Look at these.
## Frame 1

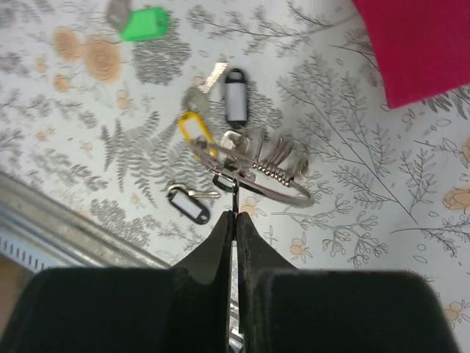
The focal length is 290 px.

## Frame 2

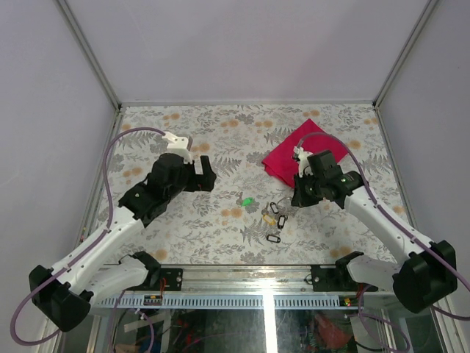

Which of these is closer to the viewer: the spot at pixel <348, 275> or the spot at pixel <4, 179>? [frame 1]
The spot at pixel <348, 275>.
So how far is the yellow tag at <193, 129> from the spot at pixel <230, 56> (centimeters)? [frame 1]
About 6.8 cm.
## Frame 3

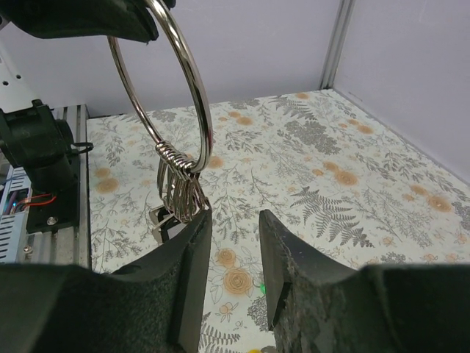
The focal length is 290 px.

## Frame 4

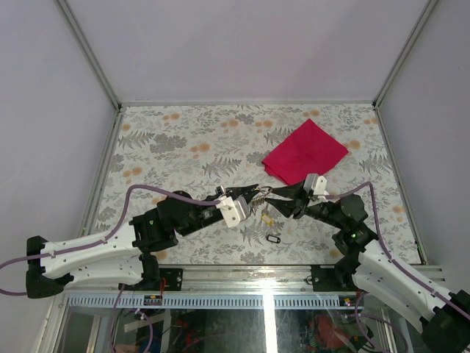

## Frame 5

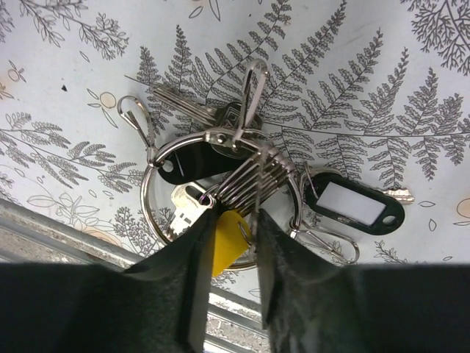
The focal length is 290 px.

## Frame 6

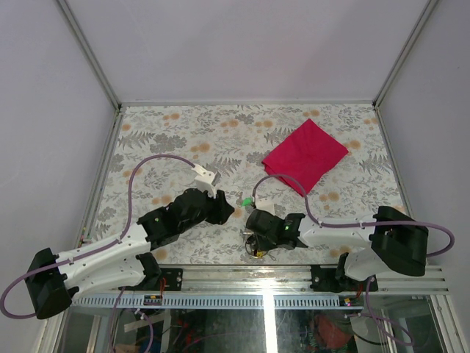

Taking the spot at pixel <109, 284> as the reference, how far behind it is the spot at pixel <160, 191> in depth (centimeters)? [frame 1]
About 25.7 cm.
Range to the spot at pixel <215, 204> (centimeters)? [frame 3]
About 49.2 cm.
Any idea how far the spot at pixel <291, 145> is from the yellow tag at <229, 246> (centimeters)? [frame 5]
About 5.5 cm.
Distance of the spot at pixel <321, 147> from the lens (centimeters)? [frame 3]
About 64.5 cm.
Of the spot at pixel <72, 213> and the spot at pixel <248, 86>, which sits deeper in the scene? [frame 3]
The spot at pixel <248, 86>.
